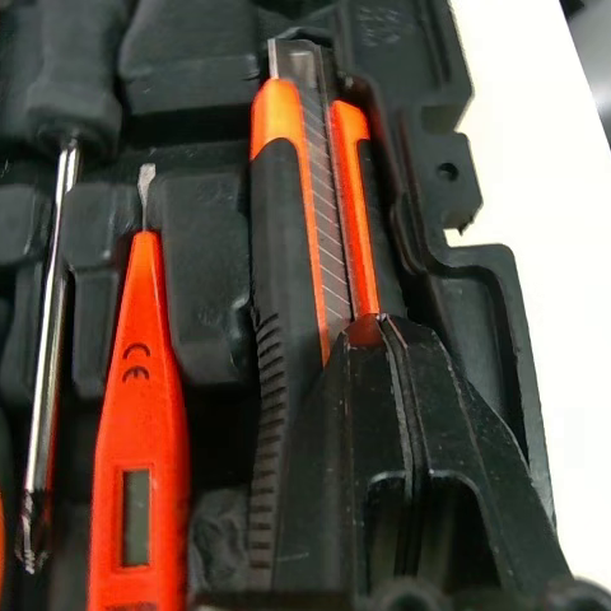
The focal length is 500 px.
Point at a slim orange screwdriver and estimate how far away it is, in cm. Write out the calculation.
Pixel: (136, 432)
Edge pixels: (101, 419), (186, 423)
Size in the image = √((186 - 101)² + (423 - 419)²) = 85 px
Real size ≈ 1.6 cm
Distance = focal length × real size / size in the image = 500 × 1.6 / 85 = 9.4 cm
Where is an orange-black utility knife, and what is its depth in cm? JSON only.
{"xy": [313, 293], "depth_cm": 9.9}
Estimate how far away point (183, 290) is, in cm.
10.2
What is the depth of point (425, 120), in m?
0.114
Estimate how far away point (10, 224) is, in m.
0.108
